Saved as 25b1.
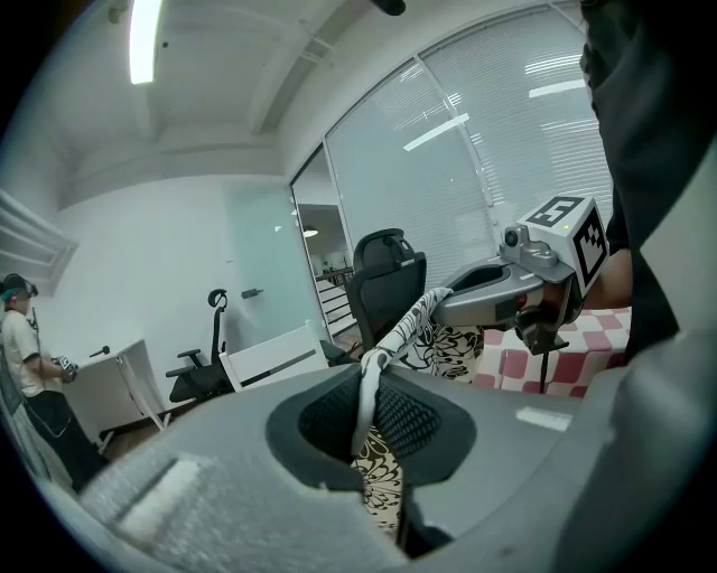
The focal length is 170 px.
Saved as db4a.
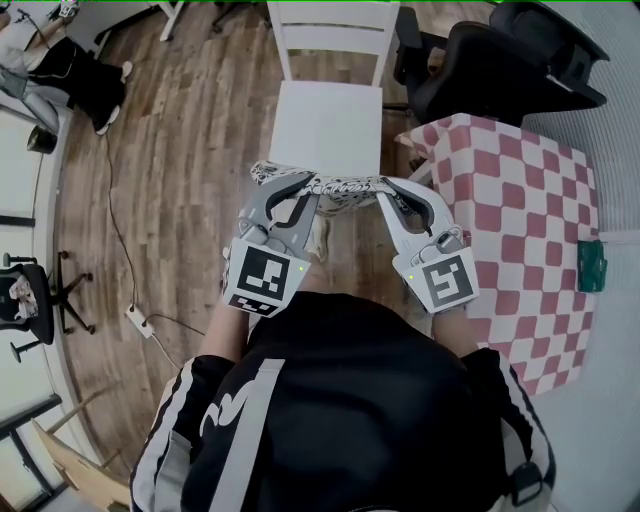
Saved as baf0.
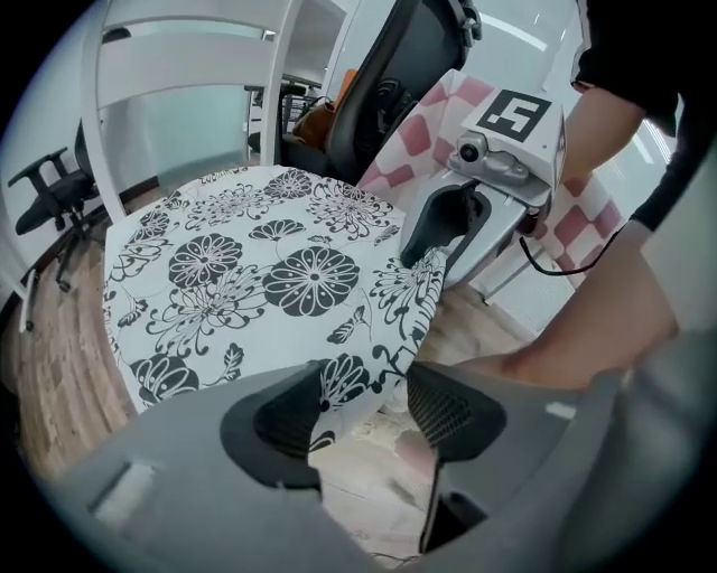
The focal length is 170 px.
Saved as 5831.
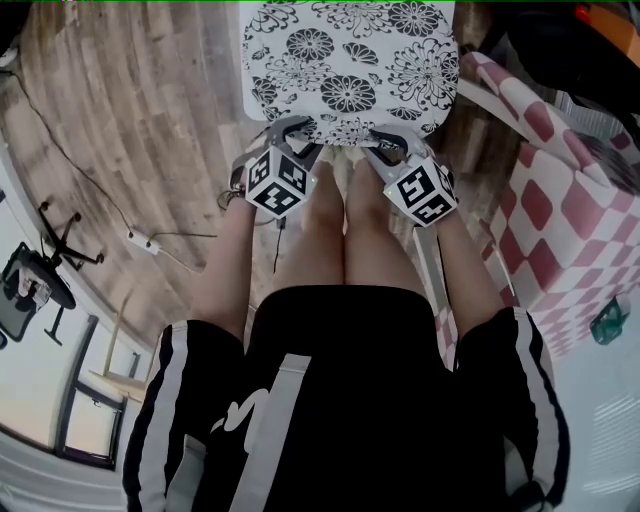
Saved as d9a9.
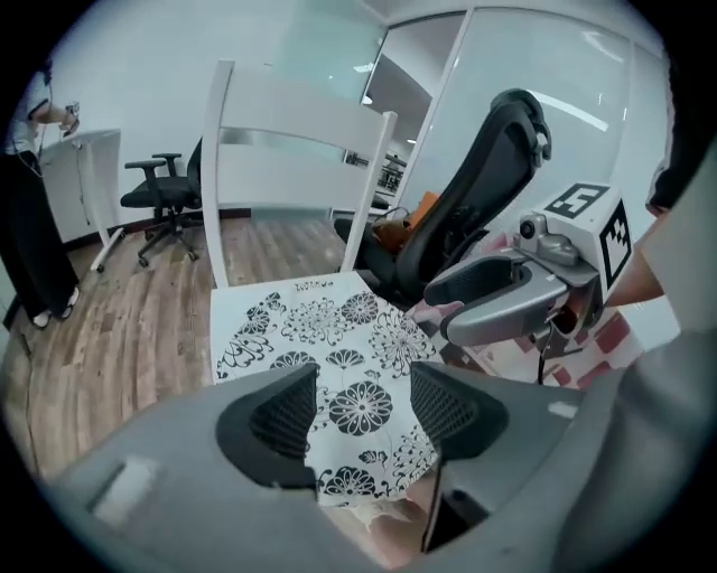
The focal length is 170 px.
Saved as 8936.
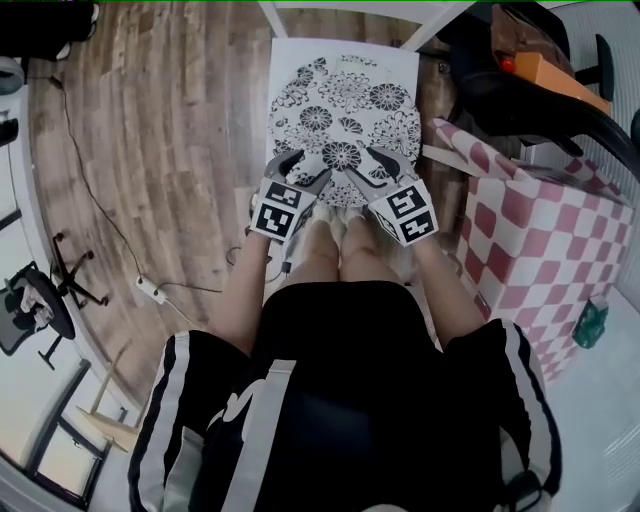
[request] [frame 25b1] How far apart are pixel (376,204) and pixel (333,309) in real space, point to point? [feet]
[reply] 6.7 feet
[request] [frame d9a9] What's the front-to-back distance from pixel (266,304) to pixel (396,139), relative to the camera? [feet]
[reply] 6.6 feet
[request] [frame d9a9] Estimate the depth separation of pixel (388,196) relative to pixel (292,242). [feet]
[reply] 5.0 feet
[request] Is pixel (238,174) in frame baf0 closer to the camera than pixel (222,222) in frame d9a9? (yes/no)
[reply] yes
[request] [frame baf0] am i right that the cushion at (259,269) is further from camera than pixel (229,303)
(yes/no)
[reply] yes
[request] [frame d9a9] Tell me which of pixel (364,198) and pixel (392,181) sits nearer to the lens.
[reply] pixel (364,198)
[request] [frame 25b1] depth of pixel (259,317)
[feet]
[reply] 5.9 feet
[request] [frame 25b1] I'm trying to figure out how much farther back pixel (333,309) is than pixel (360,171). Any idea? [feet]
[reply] 5.3 feet
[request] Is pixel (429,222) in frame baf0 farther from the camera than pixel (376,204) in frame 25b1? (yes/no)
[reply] no
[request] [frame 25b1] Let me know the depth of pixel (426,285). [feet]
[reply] 3.6 feet
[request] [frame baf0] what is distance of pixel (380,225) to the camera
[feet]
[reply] 0.9 feet
